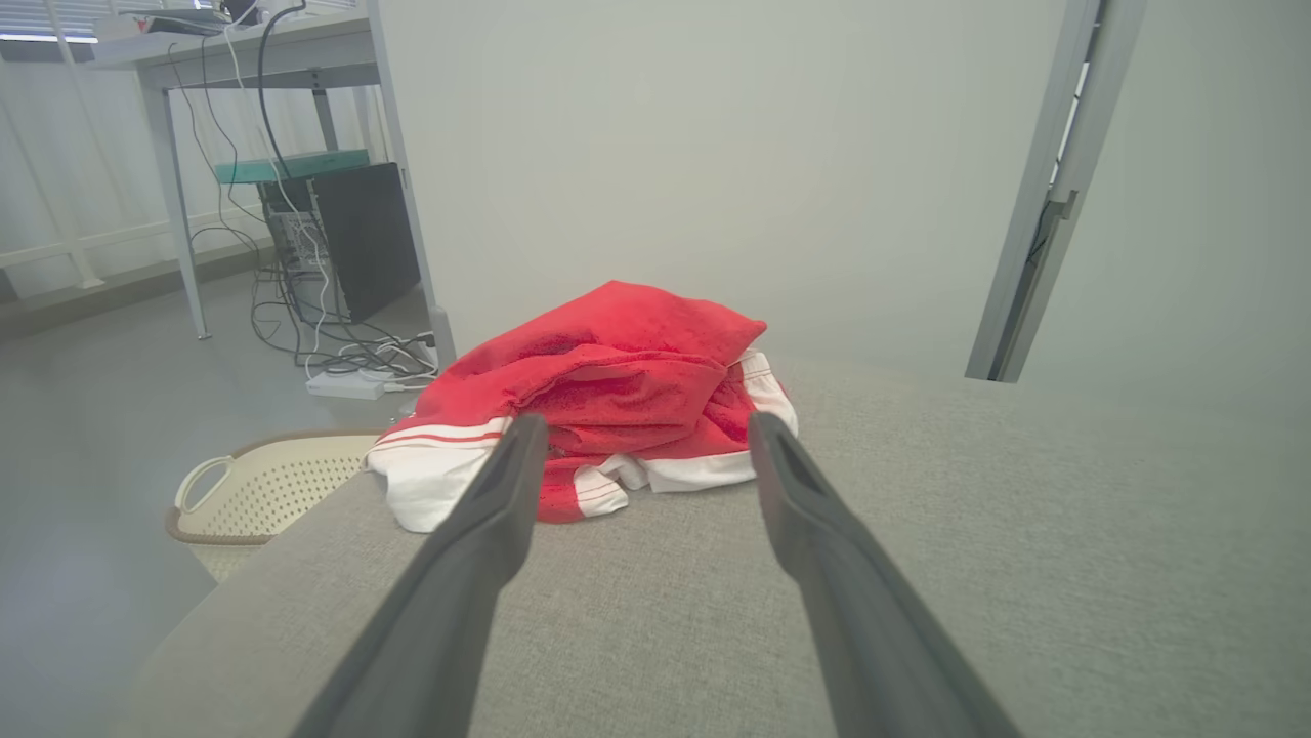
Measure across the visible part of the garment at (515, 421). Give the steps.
Physical span ≈ 26.3 cm
Opposite edges: (368, 457), (767, 360)
Span in pixels = √((767 − 368)² + (457 − 360)²) = 411 px
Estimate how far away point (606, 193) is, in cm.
76.4
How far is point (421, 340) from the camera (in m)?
1.221
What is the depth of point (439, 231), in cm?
88.5
